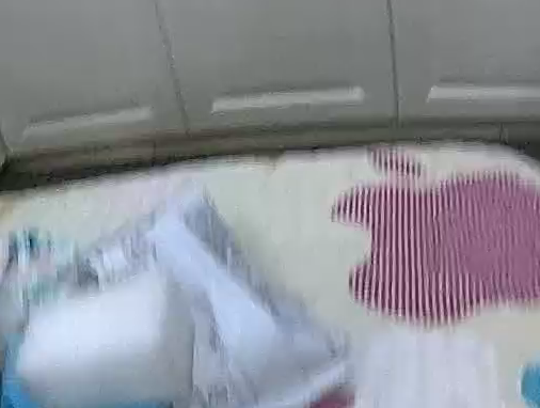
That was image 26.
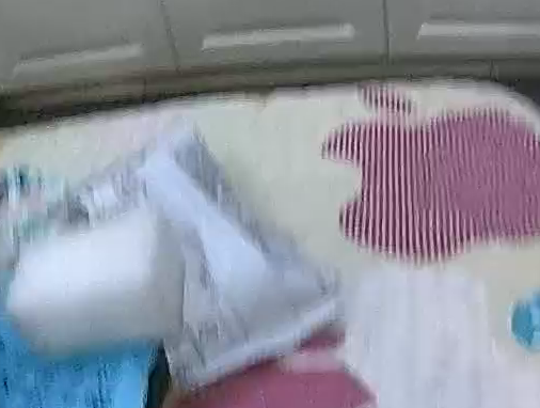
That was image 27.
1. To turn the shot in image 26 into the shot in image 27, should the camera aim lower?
Yes
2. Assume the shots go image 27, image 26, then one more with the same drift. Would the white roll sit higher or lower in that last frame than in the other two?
Lower
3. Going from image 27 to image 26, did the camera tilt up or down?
Up
